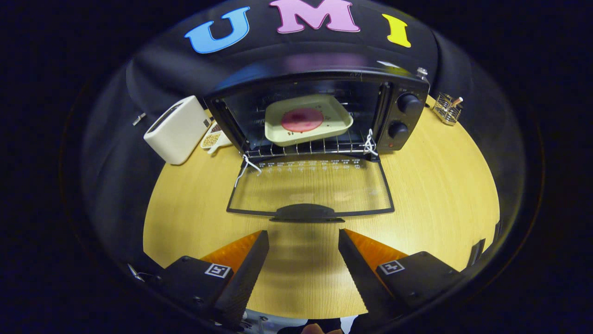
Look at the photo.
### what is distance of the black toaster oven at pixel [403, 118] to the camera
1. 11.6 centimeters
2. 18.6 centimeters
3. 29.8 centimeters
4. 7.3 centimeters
2. 18.6 centimeters

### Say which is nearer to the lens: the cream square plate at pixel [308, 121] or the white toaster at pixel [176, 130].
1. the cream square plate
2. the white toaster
1. the cream square plate

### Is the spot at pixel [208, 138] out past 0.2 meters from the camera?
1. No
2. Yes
2. Yes

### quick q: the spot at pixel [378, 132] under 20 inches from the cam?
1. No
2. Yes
2. Yes

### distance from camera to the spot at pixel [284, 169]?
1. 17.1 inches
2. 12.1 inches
2. 12.1 inches

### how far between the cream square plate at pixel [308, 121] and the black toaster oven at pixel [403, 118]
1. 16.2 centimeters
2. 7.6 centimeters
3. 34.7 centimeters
1. 16.2 centimeters

